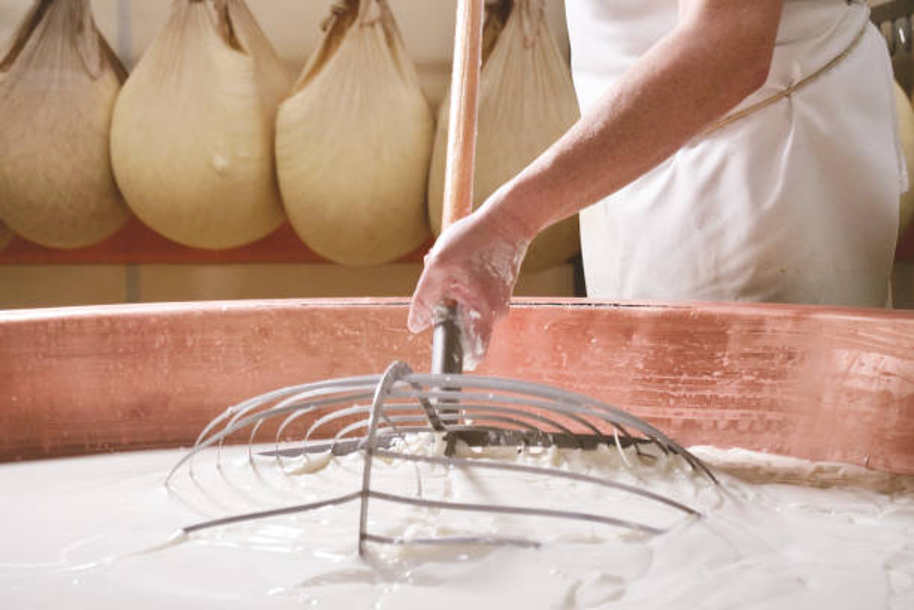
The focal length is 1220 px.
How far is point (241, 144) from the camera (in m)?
1.896
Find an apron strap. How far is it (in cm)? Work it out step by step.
Pixel: (789, 88)
Edge pixels: (701, 136), (868, 27)
Size in the image = √((868 - 701)² + (136 - 27)²) = 199 px
Real size ≈ 25.0 cm
Depth = focal length × real size / size in the image = 1220 × 25.0 / 199 = 153.3 cm
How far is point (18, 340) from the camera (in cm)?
134.4
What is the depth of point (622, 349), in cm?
136.1
